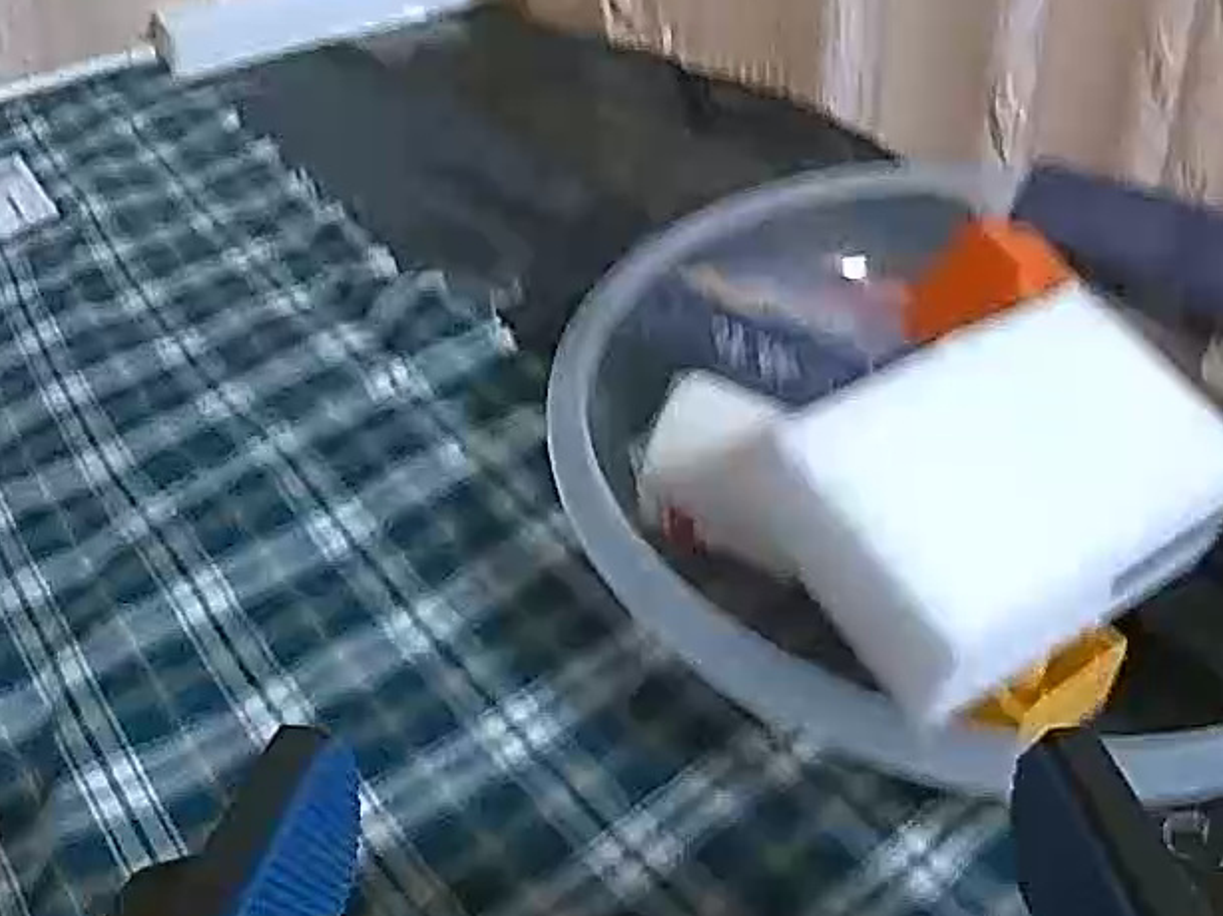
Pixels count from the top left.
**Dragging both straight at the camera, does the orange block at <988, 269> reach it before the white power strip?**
yes

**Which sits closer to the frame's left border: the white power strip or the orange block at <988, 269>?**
the white power strip

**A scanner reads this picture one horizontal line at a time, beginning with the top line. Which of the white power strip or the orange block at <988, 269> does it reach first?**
the white power strip

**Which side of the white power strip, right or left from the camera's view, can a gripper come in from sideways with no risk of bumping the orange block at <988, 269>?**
left

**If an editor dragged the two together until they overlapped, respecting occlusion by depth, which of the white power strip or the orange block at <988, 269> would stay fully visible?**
the orange block

